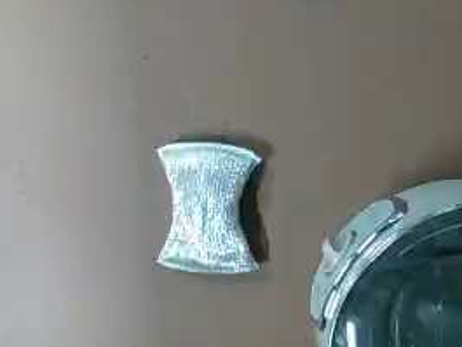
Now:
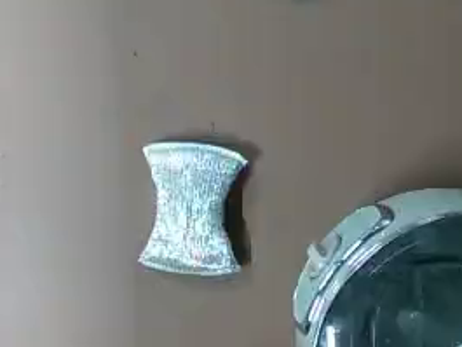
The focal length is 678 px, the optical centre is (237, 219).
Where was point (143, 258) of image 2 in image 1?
[162, 259]
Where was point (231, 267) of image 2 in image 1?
[248, 265]
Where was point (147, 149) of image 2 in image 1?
[161, 150]
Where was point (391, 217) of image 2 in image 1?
[405, 209]
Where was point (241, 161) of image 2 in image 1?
[255, 159]
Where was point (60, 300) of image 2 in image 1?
[80, 302]
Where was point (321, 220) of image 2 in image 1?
[338, 216]
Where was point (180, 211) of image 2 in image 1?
[195, 211]
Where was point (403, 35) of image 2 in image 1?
[415, 26]
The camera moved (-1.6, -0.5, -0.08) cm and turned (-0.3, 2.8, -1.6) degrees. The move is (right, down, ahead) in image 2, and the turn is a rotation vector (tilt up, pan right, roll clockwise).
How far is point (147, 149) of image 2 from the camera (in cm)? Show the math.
In image 1: (161, 150)
Lens distortion: small
Without the rotation = (161, 150) rotated by (0.3, -2.8, 1.6) degrees = (129, 143)
Shift in x = 129 - 147 = -18 px
Pixels from centre = 129 - 237 = -108 px
Depth = (focal length * move right - pixels from centre * move ahead) / shift = (678 * (-1.6) - (-108) * (-0.08)) / (-18) = (-1084.8 - 8.64) / (-18) = -1093.44 / (-18) = 60.7 cm
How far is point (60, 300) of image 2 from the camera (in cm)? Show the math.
In image 1: (80, 302)
Lens distortion: small
Without the rotation = (80, 302) rotated by (0.3, -2.8, 1.6) degrees = (43, 294)
Shift in x = 43 - 60 = -17 px
Pixels from centre = 43 - 237 = -194 px
Depth = (focal length * move right - pixels from centre * move ahead) / shift = (678 * (-1.6) - (-194) * (-0.08)) / (-17) = (-1084.8 - 15.52) / (-17) = -1100.32 / (-17) = 64.7 cm
